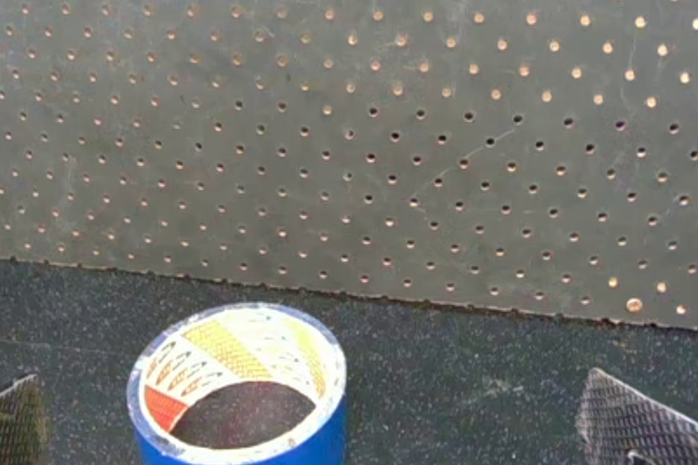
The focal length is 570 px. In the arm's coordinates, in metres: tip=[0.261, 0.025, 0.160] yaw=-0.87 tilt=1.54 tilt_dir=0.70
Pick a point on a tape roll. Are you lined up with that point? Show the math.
Tape roll: at (249, 342)
Spot straight below the gripper: below the picture
Error right in the picture ≈ -0.036 m
Error up in the picture ≈ 0.139 m
Picture right, in the arm's axes = (cos(yaw), sin(yaw)) = (cos(-0.87), sin(-0.87)) = (0.645, -0.764)
Picture up, in the arm's axes = (-sin(yaw), cos(yaw)) = (0.764, 0.645)
Move = error right * picture right + error up * picture up = -0.036 * (0.645, -0.764) + 0.139 * (0.764, 0.645) = (0.083, 0.117) m
Goal = tip + move = (0.261, 0.025) + (0.083, 0.117) = (0.344, 0.142) m
Length of the move = sqrt(0.083^2 + 0.117^2) = 0.143 m
Lined up (within 0.02 m)? 0.143 >= 0.02, so no
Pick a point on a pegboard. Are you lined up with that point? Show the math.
Pegboard: at (503, 101)
Spot straight below the gripper: below the picture
Error right in the picture ≈ 0.094 m
Error up in the picture ≈ 0.215 m
Picture right, in the arm's axes = (cos(yaw), sin(yaw)) = (cos(-0.87), sin(-0.87)) = (0.645, -0.764)
Picture up, in the arm's axes = (-sin(yaw), cos(yaw)) = (0.764, 0.645)
Move = error right * picture right + error up * picture up = 0.094 * (0.645, -0.764) + 0.215 * (0.764, 0.645) = (0.225, 0.067) m
Goal = tip + move = (0.261, 0.025) + (0.225, 0.067) = (0.486, 0.092) m
Length of the move = sqrt(0.225^2 + 0.067^2) = 0.235 m
Lined up (within 0.02 m)? 0.235 >= 0.02, so no
